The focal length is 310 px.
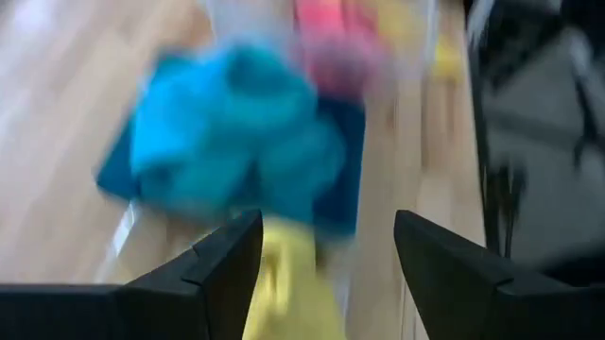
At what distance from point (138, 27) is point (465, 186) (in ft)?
1.712

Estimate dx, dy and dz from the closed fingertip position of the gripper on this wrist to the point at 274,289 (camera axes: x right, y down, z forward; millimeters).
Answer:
(-34, 75, 137)

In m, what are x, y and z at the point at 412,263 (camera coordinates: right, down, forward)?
(0.033, 0.028, 0.092)

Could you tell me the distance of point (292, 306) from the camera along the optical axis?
0.813ft

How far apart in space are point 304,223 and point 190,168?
0.383 ft

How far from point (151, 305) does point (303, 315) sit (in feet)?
0.768

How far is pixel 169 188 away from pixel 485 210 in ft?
1.333

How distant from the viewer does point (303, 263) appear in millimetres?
268

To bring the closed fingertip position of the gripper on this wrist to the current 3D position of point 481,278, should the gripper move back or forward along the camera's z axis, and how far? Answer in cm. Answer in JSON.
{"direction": "back", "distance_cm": 4.7}

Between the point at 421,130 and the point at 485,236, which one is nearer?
the point at 485,236

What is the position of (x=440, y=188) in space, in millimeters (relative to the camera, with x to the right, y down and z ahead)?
(190, 22, 428)

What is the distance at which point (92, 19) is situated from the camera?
0.423 metres

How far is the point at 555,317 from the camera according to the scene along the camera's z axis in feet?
0.154

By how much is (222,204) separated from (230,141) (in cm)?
5.8

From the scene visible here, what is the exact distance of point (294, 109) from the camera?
30.9 centimetres

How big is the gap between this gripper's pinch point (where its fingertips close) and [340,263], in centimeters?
26.6

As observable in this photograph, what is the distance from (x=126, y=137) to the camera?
0.977ft

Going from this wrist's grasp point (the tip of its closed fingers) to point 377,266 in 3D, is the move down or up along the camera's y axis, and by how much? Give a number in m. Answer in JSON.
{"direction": "down", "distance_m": 0.094}

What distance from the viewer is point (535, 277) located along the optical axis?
6.3 cm

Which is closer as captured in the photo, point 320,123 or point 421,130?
point 320,123

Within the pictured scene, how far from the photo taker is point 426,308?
85 millimetres

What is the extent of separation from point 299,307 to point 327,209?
0.099 metres

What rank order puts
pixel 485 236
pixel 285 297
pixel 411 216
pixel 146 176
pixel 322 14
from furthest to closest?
pixel 485 236 → pixel 322 14 → pixel 146 176 → pixel 285 297 → pixel 411 216

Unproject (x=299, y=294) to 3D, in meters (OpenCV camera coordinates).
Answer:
(-0.005, 0.101, 0.255)

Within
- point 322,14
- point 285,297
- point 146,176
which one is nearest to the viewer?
point 285,297

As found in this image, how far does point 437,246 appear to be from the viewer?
0.078m

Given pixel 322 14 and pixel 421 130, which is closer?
pixel 322 14
